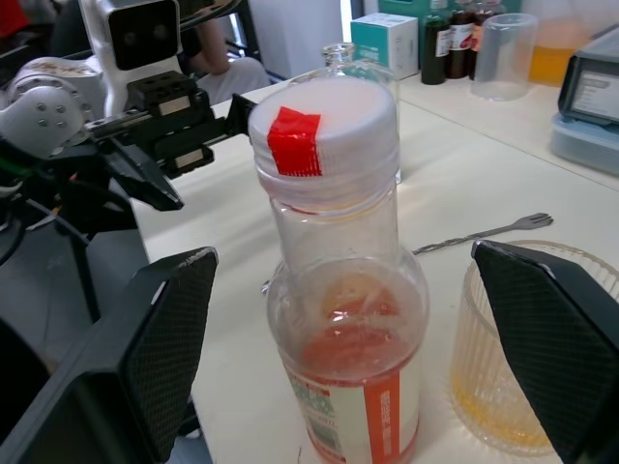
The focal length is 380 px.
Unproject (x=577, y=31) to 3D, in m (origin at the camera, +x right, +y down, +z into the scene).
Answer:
(0.320, -0.232, 0.452)

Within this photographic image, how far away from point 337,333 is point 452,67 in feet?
1.861

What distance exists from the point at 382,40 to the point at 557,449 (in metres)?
0.594

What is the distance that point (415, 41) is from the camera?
0.582 meters

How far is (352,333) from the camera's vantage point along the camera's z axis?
130 mm

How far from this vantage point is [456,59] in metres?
0.568

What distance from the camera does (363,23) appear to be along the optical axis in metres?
0.586

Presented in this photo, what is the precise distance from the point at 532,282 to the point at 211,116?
0.217 meters

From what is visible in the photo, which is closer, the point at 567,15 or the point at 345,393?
the point at 345,393

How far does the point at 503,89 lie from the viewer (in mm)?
511

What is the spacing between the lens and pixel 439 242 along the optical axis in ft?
1.075

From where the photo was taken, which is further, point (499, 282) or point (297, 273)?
point (297, 273)

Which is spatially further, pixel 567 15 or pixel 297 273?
pixel 567 15

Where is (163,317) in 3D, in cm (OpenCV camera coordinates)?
(-2.6, 1.7, 6.9)

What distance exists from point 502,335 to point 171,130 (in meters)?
0.210

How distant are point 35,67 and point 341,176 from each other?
0.910 ft

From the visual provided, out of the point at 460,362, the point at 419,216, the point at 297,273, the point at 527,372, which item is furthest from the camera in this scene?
the point at 419,216

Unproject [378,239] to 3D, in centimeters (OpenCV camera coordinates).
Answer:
(2.1, 0.4, 11.9)

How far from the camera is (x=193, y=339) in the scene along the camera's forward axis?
83 millimetres

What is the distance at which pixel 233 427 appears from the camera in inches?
9.19

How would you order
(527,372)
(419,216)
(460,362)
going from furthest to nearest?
(419,216) → (460,362) → (527,372)

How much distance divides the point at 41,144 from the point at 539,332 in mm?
318

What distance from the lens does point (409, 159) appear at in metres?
0.437
